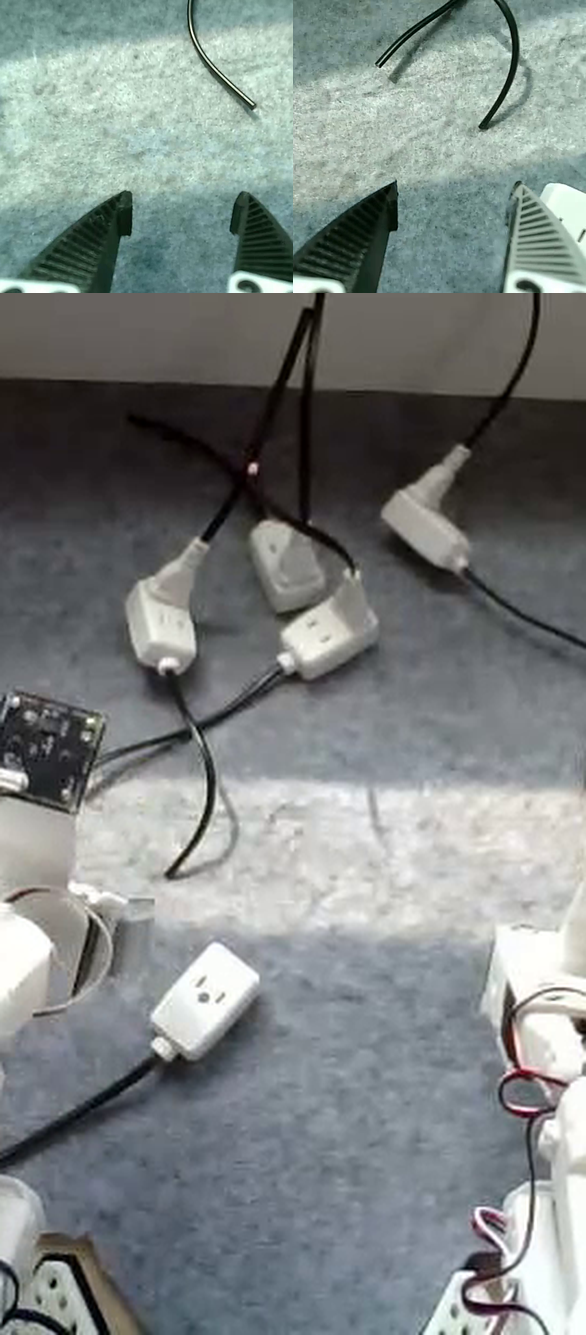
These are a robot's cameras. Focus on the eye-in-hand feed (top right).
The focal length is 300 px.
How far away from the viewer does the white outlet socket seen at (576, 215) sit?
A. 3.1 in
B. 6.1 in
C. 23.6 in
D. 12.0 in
B
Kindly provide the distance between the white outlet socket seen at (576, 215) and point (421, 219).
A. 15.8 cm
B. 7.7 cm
B
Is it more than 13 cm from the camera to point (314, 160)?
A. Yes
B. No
A
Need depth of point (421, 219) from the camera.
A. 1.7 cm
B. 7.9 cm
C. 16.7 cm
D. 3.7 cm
C
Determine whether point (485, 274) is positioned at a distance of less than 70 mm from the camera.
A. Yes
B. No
B
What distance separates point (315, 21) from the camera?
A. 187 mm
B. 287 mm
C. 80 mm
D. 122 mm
A
